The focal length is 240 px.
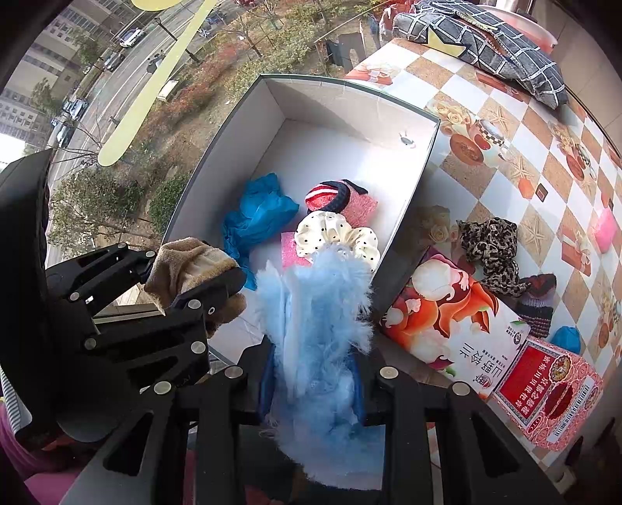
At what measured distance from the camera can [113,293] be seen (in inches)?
4.45

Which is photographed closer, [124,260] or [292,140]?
[124,260]

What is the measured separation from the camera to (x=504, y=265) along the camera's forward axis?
0.655ft

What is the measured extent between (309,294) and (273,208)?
0.174 metres

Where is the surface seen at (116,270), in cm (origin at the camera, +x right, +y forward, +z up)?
(-12.2, 11.2, -0.3)

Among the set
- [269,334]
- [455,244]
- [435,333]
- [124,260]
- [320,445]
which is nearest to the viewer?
[320,445]

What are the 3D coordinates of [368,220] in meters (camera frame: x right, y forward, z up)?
(0.063, 0.268, 0.052)

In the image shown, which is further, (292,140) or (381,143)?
(292,140)

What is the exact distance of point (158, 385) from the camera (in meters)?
0.065

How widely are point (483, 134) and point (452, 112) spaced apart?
0.055m

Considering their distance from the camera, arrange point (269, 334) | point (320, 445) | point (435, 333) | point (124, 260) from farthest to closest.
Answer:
1. point (435, 333)
2. point (124, 260)
3. point (269, 334)
4. point (320, 445)

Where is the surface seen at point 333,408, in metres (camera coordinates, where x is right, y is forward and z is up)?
(0.008, 0.078, -0.054)

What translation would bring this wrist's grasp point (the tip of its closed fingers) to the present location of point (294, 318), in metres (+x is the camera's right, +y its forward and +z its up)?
(-0.009, -0.038, 0.016)

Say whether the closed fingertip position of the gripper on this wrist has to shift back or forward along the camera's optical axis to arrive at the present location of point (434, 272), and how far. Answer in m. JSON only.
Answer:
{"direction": "forward", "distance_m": 0.063}

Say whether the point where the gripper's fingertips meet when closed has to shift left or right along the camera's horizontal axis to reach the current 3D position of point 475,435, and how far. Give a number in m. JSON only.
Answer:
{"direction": "right", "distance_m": 0.044}

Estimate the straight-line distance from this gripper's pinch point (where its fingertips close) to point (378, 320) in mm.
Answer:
96

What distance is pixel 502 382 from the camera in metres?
0.167

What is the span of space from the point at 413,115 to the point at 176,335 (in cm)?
24.9

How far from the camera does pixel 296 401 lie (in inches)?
3.21

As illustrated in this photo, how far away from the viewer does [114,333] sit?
0.263 feet

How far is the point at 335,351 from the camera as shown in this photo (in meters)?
0.086

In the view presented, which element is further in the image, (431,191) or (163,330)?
(431,191)

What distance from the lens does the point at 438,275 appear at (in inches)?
7.51

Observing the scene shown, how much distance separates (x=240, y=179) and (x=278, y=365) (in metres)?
0.261

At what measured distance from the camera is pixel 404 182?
0.848 feet

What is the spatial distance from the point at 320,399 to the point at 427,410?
1.57 inches
